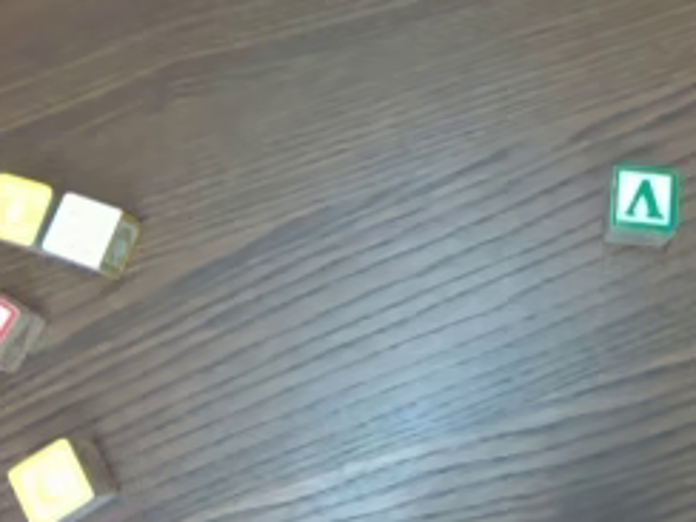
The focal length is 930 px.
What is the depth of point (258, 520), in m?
0.42
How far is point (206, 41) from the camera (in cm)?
48.7
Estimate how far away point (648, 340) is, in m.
0.43
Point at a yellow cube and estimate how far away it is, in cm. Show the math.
Position in the image: (64, 474)
Opposite edges: (46, 450), (77, 513)
Size in pixels = sqrt((77 - 46)^2 + (513 - 450)^2) = 70 px
Actual size: about 3.1 cm
Depth = focal length * actual size / size in pixels = 930 * 3.1 / 70 = 41.2 cm
